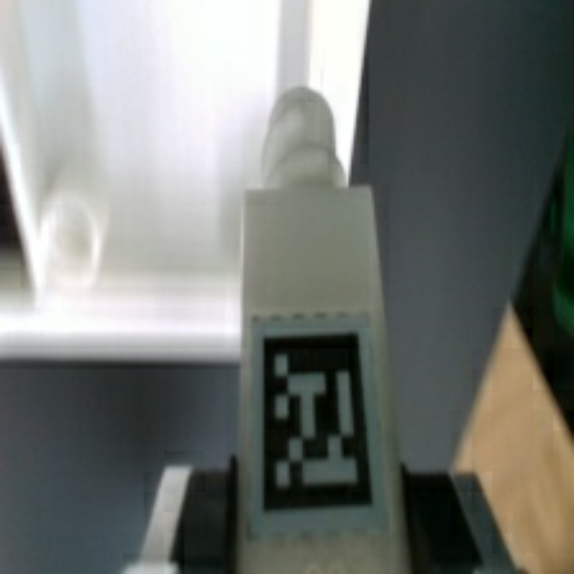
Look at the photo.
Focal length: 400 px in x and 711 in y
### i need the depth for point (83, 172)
The depth is 0.231 m.

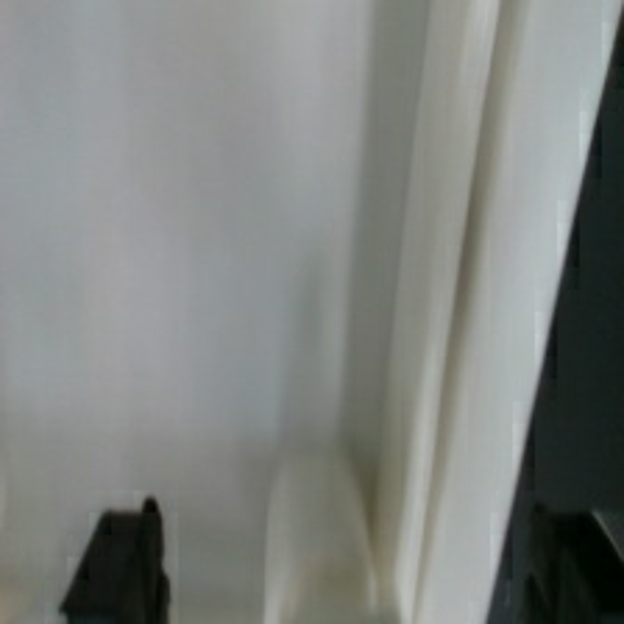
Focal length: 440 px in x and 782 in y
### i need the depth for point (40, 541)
The depth is 0.146 m.

